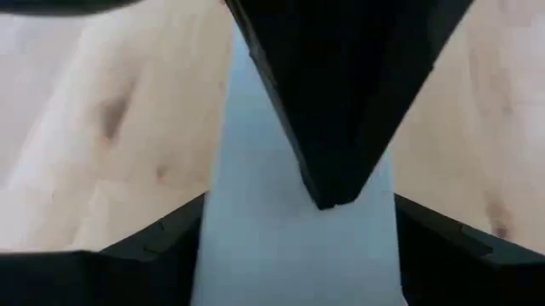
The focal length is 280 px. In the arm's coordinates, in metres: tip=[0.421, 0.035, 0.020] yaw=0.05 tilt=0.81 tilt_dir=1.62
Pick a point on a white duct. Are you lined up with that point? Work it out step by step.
White duct: pixel (289, 255)
Spot straight below the gripper: (300, 203)
Error right in the picture ≈ -0.006 m
Error up in the picture ≈ -0.024 m
Picture right, in the arm's axes = (cos(yaw), sin(yaw)) = (cos(0.05), sin(0.05)) = (0.999, 0.050)
Picture up, in the arm's axes = (-sin(yaw), cos(yaw)) = (-0.050, 0.999)
Move = error right · picture right + error up · picture up = -0.006 · (0.999, 0.050) + (-0.024) · (-0.050, 0.999) = (-0.005, -0.024) m
Goal = tip + move = (0.421, 0.035) + (-0.005, -0.024) = (0.416, 0.011) m
Length of the move = √((-0.005)² + (-0.024)²) = 0.025 m
Lined up (within 0.02 m)? 0.025 ≥ 0.02, so no
